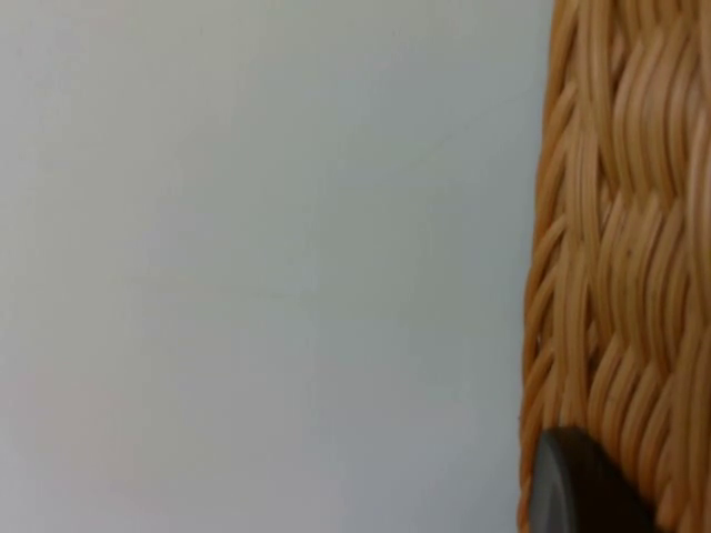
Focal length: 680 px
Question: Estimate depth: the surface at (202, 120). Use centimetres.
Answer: 20.8 centimetres.

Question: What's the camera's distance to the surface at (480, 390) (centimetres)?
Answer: 26.2 centimetres.

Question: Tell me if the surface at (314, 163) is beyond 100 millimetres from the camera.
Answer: Yes.

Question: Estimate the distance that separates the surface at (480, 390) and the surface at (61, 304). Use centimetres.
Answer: 15.1 centimetres.

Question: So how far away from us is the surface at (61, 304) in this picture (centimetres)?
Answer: 19.6 centimetres.

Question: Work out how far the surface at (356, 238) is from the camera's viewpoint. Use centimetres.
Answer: 23.4 centimetres.

